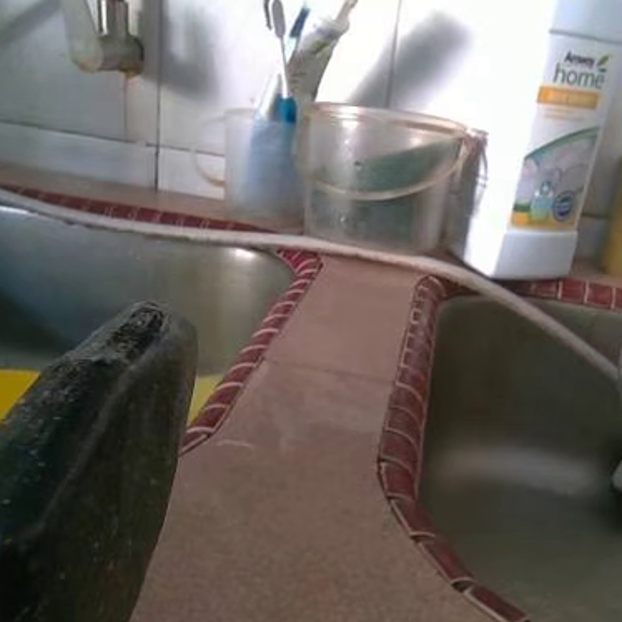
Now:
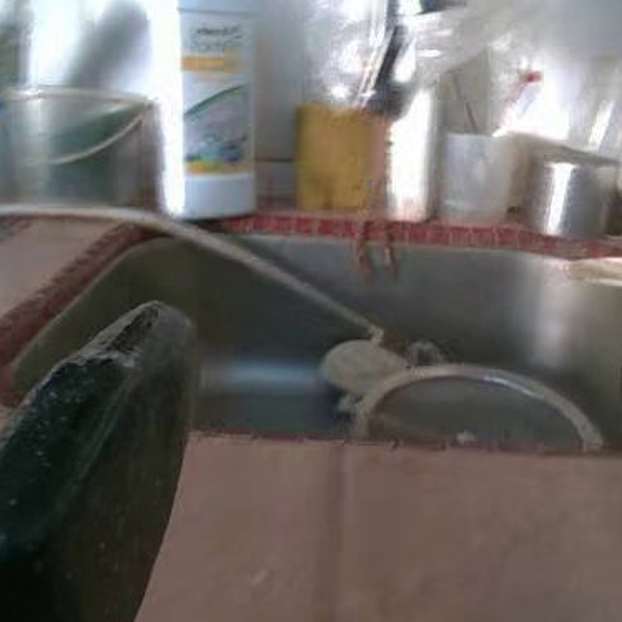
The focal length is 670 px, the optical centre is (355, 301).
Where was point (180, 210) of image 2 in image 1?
[491, 266]
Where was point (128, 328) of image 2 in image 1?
on the gripper
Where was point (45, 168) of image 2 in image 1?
[347, 201]
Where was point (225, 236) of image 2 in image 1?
[535, 302]
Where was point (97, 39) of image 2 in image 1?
[397, 55]
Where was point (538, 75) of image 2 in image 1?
out of view
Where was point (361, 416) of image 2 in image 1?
out of view
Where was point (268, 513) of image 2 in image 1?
out of view
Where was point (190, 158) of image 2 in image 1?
[519, 208]
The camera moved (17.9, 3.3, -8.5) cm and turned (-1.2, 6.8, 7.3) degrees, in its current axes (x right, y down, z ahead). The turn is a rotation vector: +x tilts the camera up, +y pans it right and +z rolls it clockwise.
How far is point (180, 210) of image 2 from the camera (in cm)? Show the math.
Match in image 1: (491, 266)
Lens distortion: small
Without the rotation = (491, 266) rotated by (1.2, -6.8, -7.3) degrees = (404, 241)
Shift in x = 404 - 180 = 224 px
Pixels from centre = 404 - 355 = 49 px
Depth = (focal length * move right - pixels from centre * move ahead) / shift = (670 * 17.9 - 49 * (-8.5)) / 224 = (11993 - (-416.5)) / 224 = 12409.5 / 224 = 55.4 cm
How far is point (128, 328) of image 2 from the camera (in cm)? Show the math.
Match in image 1: it moves with the camera, so can't triangulate
Estimated depth ≈ 8.6 cm
